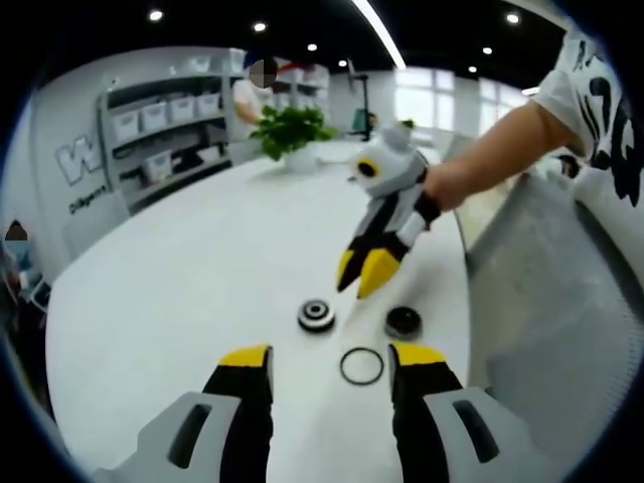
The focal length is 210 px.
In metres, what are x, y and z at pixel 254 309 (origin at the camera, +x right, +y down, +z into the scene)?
(-0.096, 0.082, 0.263)

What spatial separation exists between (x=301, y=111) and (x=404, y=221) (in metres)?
0.764

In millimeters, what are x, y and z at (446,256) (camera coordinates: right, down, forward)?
(205, 16, 330)

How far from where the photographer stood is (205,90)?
1.776 m

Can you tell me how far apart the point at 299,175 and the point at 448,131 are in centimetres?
412.3

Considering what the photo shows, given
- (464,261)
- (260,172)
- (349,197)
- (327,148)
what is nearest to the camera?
(464,261)

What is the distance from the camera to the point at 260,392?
66 millimetres

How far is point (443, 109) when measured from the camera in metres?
3.171

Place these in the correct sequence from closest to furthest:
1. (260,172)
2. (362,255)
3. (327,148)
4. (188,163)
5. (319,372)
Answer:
(319,372) → (362,255) → (260,172) → (327,148) → (188,163)

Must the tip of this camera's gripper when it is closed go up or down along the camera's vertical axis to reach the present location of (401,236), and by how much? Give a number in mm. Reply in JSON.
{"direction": "up", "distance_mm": 68}

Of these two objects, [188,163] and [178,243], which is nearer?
[178,243]

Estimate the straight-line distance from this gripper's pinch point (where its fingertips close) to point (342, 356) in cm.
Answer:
10.4

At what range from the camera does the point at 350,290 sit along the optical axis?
11.18 inches

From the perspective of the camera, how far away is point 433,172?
22.5cm

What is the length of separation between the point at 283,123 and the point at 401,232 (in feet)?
2.385

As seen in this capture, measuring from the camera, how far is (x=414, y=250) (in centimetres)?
35.1

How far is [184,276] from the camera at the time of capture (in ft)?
1.061

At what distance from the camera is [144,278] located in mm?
318

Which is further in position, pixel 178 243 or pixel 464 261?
pixel 178 243

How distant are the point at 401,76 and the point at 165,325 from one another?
500.6 cm

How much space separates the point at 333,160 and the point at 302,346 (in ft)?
3.228

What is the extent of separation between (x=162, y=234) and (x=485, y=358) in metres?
0.741

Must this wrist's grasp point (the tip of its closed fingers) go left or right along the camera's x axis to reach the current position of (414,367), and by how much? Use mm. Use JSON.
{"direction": "right", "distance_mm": 34}

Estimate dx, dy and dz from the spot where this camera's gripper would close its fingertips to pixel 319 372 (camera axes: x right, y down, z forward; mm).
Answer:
(-11, 67, 72)

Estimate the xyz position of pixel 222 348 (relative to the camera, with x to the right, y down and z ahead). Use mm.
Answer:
(-123, 119, 210)

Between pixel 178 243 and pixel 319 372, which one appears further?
pixel 178 243

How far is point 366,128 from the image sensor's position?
1.841m
